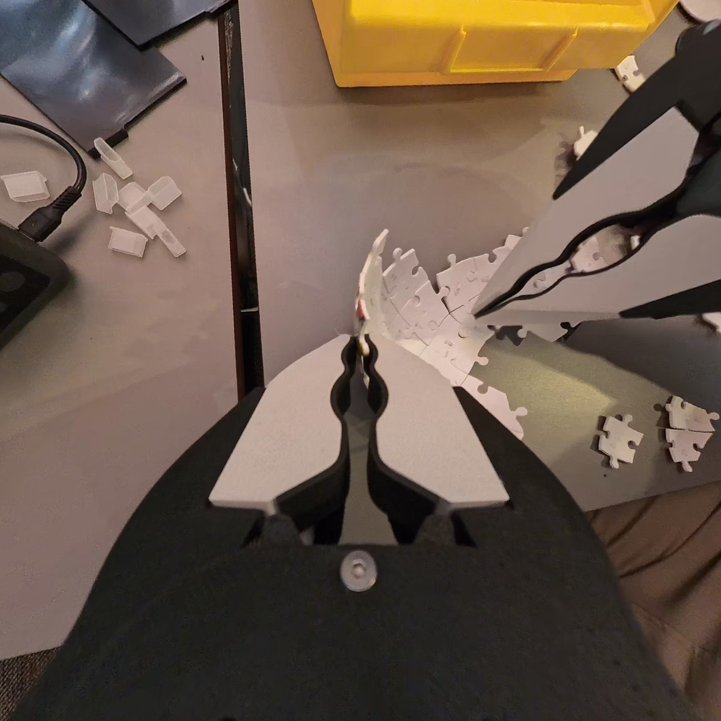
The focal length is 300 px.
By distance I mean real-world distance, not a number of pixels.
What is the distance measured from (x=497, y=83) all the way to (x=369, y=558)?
0.308 m

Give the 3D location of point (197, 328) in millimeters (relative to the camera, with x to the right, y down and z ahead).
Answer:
(-91, -18, 170)

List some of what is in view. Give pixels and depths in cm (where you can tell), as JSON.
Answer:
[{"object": "black cable", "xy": [66, 200]}, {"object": "yellow bin", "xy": [468, 39], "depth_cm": 16.3}, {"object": "sheet", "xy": [421, 312], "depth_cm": 18.1}]

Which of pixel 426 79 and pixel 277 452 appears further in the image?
pixel 426 79

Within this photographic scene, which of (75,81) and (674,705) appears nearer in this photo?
(674,705)

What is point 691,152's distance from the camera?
0.105 m

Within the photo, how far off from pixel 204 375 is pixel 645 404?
29.8 cm

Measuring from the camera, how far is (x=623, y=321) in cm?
22.3

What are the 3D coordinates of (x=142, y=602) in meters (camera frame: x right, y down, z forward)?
(-0.035, 0.039, 0.049)

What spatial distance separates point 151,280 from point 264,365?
7.9cm

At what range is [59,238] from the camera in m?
0.159

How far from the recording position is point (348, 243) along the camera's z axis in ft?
0.601

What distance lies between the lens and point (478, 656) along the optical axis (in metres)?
0.041

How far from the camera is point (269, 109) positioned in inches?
7.10

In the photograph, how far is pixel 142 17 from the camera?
17.7cm

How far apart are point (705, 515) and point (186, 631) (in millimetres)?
430

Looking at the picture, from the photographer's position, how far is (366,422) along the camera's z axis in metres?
0.176

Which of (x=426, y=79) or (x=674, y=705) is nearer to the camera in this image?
(x=674, y=705)
